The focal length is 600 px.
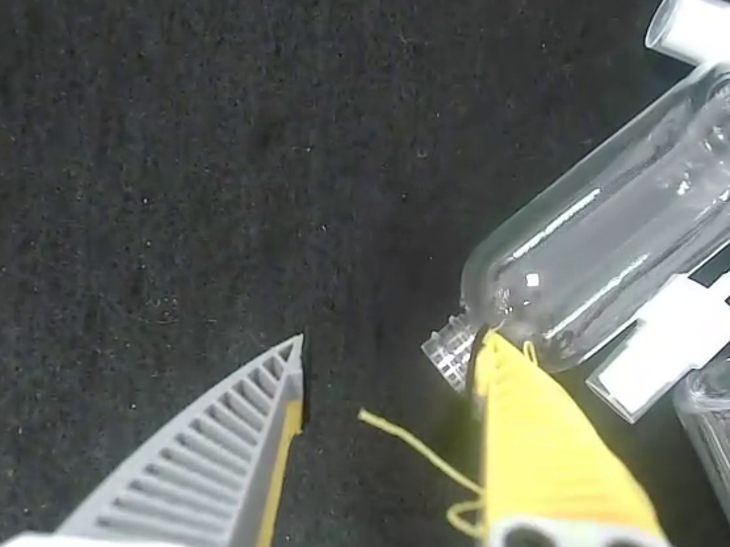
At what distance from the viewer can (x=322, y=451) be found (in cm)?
17.8

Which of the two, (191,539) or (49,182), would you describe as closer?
(191,539)

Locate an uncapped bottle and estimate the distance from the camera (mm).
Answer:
(624, 226), 153 mm

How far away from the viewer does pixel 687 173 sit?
153 millimetres

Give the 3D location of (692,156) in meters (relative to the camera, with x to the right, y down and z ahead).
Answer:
(0.084, -0.030, 0.153)

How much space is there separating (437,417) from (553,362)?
41 millimetres

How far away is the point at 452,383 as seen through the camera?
0.529 feet

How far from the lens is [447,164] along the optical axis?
0.180 m

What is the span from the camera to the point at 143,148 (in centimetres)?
18.0

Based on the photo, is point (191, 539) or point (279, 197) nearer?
point (191, 539)

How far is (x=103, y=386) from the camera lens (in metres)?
0.178

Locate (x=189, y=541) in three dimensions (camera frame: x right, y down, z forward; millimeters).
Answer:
(-23, 35, 79)

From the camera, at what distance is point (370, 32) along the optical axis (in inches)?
7.12

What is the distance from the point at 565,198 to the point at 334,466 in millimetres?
101

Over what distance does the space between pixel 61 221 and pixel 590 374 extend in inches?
6.42

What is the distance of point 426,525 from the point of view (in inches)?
7.01

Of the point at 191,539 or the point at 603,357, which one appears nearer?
the point at 191,539

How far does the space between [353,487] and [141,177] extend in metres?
0.112
